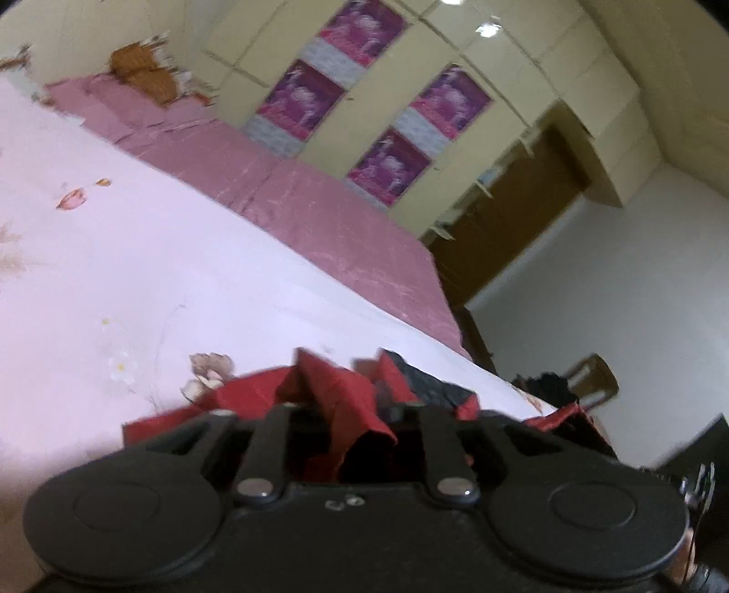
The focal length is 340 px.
What's the depth to the spot at (627, 257)?
approximately 214 centimetres
What's the depth to the spot at (480, 256)?
approximately 301 centimetres
What's the depth to the spot at (374, 19)?
approximately 147 centimetres
What's the depth to the spot at (571, 350)?
approximately 228 centimetres
